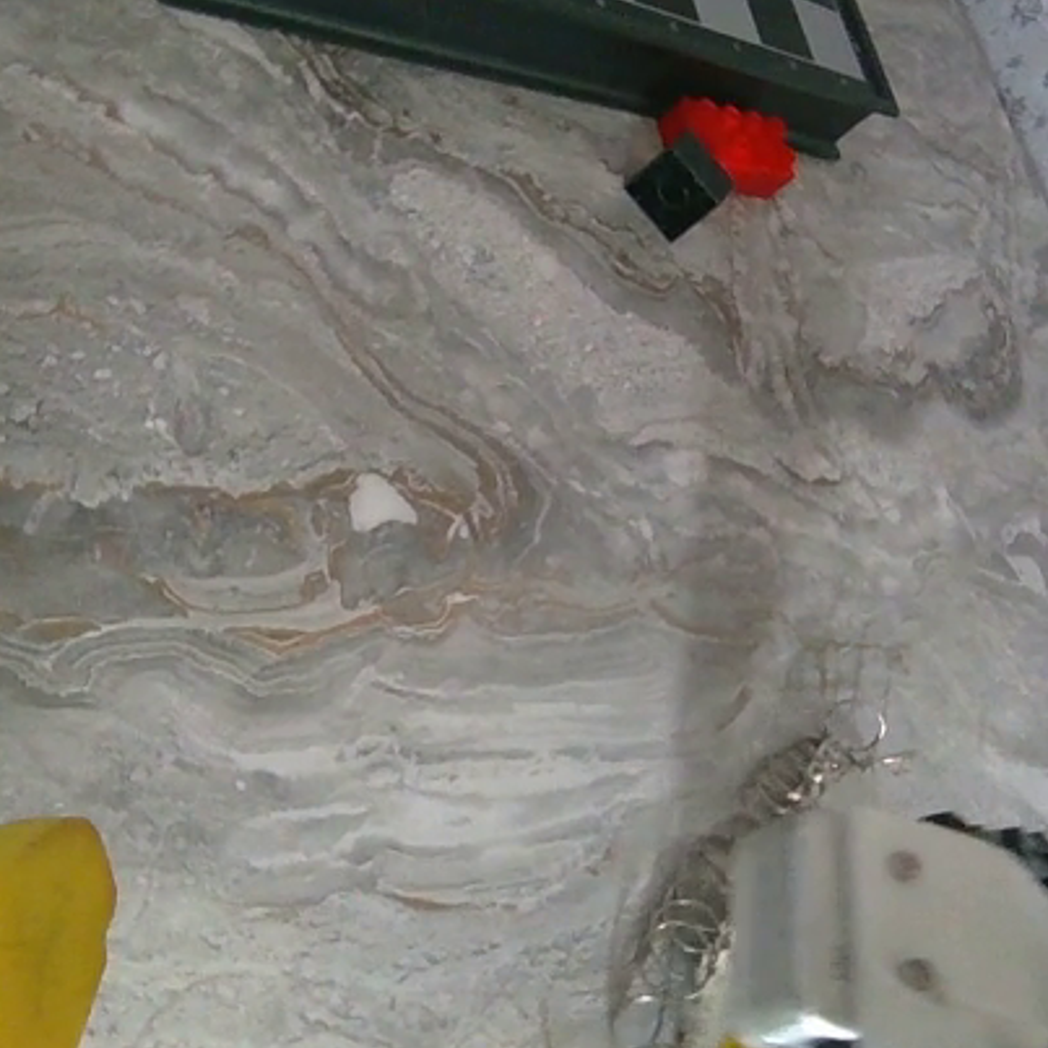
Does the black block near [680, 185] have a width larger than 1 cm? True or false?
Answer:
true
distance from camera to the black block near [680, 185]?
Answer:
16.3 in
